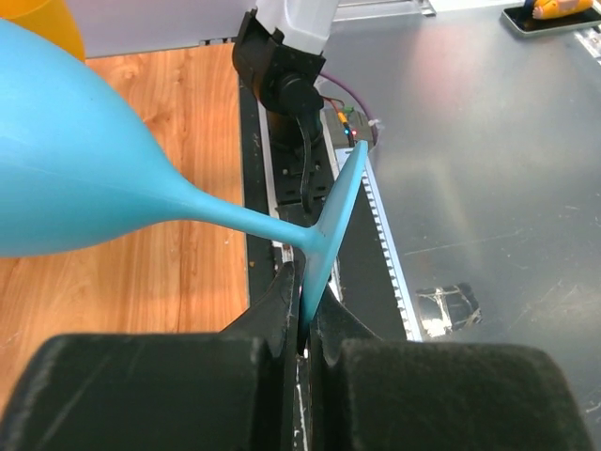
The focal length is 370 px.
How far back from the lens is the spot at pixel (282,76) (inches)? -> 13.5
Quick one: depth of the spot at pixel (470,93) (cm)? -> 51.1
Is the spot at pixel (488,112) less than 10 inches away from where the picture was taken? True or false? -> false
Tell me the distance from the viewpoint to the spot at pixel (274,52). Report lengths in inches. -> 12.7
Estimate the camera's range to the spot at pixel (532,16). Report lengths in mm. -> 574
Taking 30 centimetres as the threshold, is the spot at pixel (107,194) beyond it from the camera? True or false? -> false
